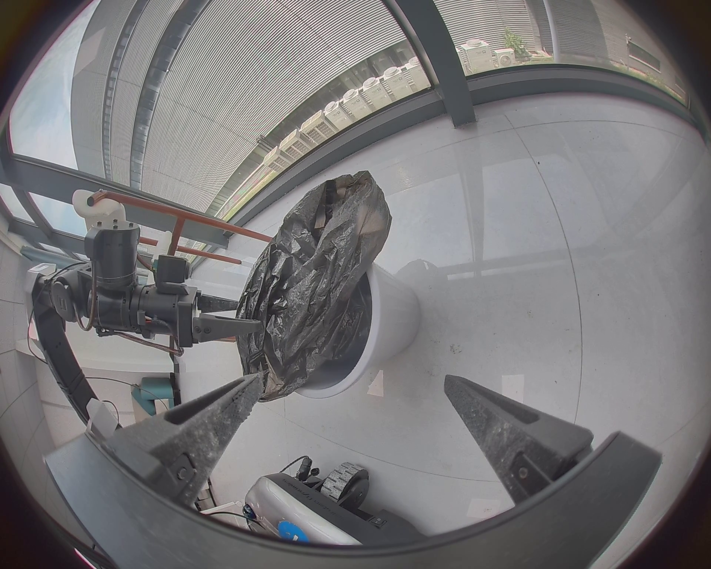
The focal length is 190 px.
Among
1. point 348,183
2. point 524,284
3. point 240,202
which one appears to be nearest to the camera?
point 348,183

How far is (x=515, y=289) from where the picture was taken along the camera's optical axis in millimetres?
290

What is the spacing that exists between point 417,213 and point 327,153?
436 millimetres

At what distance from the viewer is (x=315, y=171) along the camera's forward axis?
0.683 meters

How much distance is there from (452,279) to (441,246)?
76 millimetres

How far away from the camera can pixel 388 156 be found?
0.509 m

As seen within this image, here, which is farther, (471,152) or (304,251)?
(471,152)

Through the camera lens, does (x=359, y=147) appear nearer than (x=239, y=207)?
Yes

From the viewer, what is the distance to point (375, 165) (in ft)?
1.753

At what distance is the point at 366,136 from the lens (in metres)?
0.531

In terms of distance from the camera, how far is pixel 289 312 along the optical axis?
0.210m

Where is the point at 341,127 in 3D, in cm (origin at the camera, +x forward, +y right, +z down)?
(57.3, -4.7, -56.6)

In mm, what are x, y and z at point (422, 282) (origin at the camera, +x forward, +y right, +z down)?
(402, 145, -6)

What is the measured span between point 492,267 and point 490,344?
0.145 meters

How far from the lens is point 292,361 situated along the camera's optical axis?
0.220 m

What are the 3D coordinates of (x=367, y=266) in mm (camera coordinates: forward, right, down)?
(197, 13, -20)

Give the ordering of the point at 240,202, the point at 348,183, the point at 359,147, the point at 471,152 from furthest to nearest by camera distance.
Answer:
the point at 240,202
the point at 359,147
the point at 471,152
the point at 348,183

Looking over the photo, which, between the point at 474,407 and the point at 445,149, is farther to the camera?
the point at 445,149

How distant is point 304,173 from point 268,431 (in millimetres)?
1051

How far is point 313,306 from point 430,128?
59.0cm

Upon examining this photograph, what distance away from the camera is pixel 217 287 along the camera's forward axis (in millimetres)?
1199

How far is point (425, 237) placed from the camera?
1.351ft

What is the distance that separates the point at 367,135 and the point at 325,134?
0.601ft
